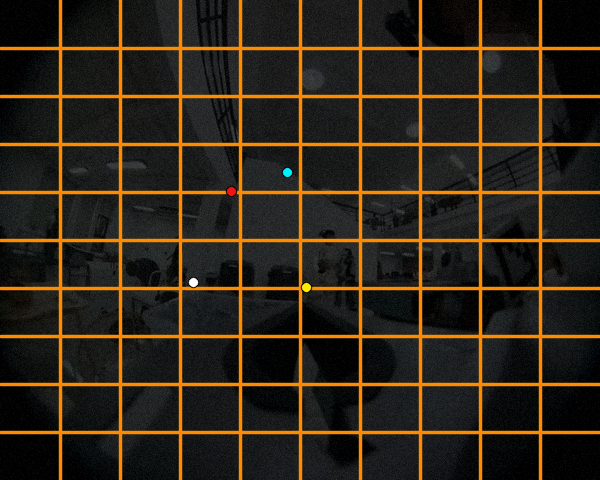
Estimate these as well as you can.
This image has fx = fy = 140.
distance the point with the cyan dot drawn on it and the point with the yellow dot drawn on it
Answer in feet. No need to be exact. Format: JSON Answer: {"estimate_ft": 9}
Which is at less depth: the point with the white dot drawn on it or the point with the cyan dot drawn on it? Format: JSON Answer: {"estimate": "point with the white dot drawn on it"}
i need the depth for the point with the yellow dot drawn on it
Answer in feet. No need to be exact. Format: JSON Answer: {"estimate_ft": 9}
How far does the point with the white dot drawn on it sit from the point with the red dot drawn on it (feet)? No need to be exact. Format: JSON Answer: {"estimate_ft": 6}
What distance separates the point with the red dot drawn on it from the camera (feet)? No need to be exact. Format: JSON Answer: {"estimate_ft": 9}
